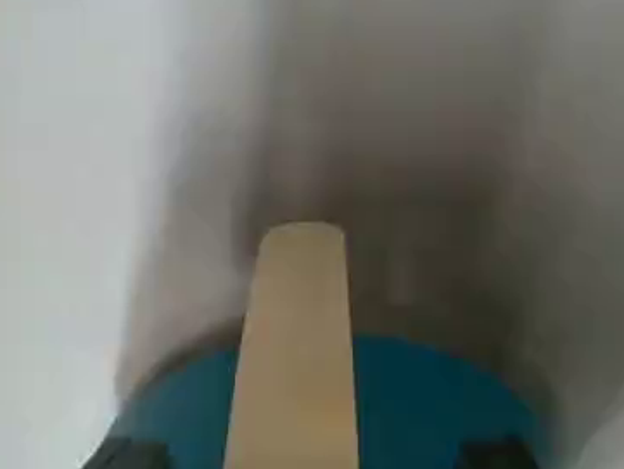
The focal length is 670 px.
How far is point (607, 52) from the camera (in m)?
0.243
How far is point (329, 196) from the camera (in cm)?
26.8
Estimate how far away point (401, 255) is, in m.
0.284
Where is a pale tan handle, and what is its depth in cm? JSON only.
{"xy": [292, 454], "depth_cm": 17.1}
